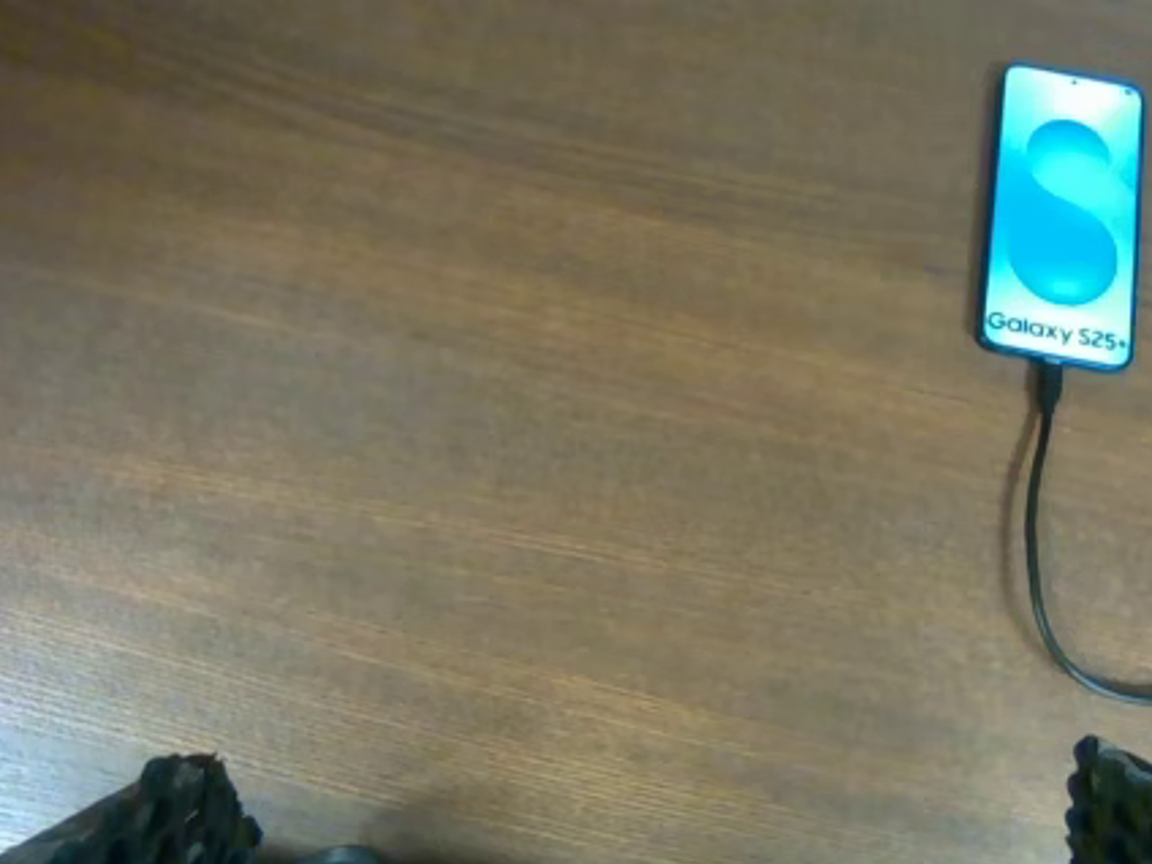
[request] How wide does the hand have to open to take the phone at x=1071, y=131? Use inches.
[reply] roughly 2.9 inches
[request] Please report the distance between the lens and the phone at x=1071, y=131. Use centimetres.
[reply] roughly 44.0 centimetres
